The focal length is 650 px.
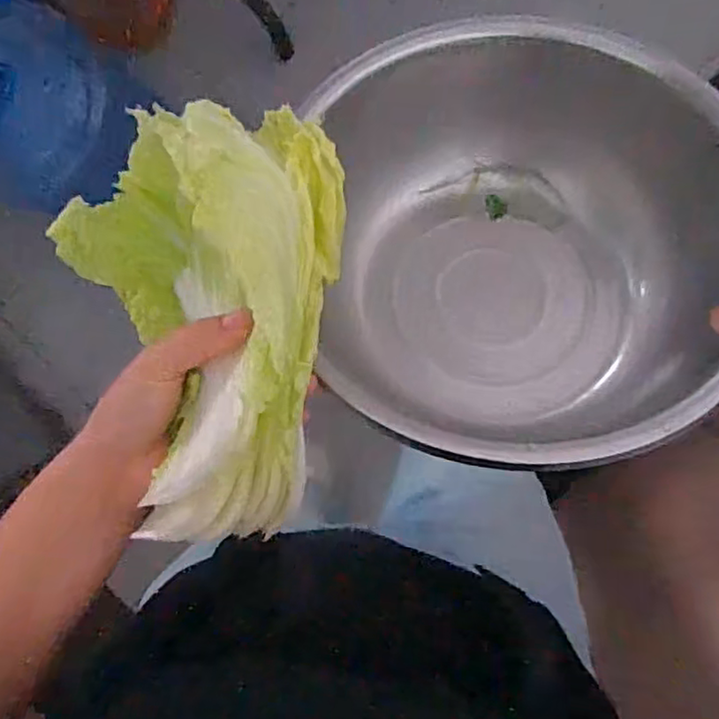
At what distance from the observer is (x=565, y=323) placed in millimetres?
444

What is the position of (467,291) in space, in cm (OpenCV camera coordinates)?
(7.8, -4.9, 46.7)

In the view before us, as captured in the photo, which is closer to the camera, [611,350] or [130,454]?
[130,454]

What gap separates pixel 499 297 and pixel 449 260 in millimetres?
46

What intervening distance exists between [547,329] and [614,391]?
0.065 metres

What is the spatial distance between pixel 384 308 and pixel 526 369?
0.343ft

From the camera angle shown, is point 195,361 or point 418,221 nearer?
point 195,361

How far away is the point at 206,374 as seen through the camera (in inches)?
12.16

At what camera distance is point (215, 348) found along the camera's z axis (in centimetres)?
30.3

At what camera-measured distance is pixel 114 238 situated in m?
0.328

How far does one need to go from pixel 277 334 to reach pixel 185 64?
1062 millimetres

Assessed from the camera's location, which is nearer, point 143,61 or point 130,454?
point 130,454

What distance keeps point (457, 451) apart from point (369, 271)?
0.172 metres

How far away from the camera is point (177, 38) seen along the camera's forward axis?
3.723 ft

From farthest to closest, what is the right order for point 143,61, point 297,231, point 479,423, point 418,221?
point 143,61, point 418,221, point 479,423, point 297,231

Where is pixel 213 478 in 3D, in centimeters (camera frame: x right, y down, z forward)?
(-6.3, 5.1, 28.1)

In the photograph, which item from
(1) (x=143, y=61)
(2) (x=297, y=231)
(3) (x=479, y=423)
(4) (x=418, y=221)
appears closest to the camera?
(2) (x=297, y=231)

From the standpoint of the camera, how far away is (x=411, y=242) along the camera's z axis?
18.80 inches

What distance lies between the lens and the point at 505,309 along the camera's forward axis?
18.05 inches

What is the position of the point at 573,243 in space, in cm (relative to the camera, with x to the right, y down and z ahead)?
(15.4, -8.4, 46.9)

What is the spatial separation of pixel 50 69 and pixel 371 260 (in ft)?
2.154

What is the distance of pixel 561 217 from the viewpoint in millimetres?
479

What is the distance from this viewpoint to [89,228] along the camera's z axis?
0.323 meters
